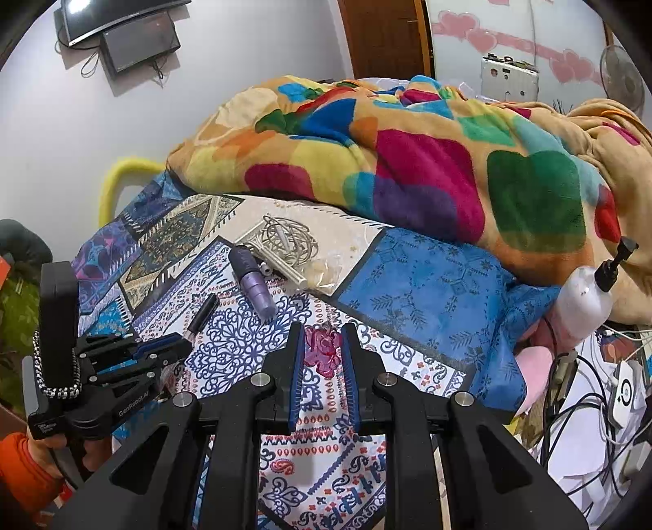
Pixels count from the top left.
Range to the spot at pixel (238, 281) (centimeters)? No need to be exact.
26 cm
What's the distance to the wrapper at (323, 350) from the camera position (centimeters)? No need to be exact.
13 cm
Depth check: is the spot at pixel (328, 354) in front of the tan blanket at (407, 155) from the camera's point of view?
yes
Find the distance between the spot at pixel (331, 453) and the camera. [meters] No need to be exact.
0.14 m
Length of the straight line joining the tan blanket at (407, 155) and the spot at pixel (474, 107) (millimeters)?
181 mm
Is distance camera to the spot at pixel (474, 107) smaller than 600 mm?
yes
